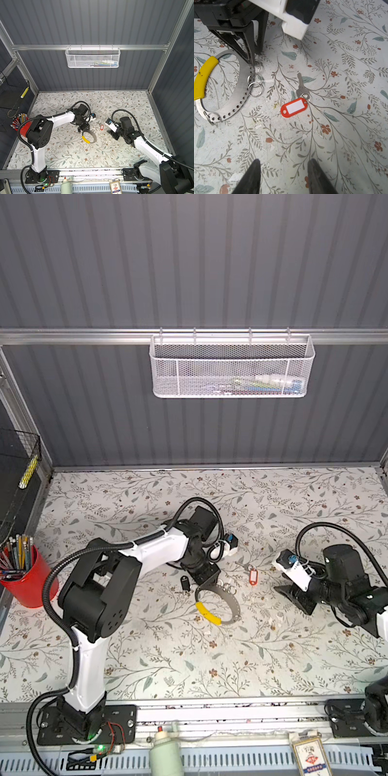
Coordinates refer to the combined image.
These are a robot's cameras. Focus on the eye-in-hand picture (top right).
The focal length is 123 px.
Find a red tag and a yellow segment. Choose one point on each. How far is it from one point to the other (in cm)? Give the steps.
Red tag: at (293, 107), depth: about 20.9 cm
Yellow segment: at (203, 78), depth: about 20.9 cm
Difference in the image plane: about 16.0 cm
Depth difference = 20.9 - 20.9 = 0.0 cm
Total distance = sqrt(difference in the image plane^2 + depth difference^2) = sqrt(16.0^2 + 0.0^2) = 16.0 cm
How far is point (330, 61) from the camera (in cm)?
25.7
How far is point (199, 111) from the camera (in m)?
0.192
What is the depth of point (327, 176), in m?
0.178
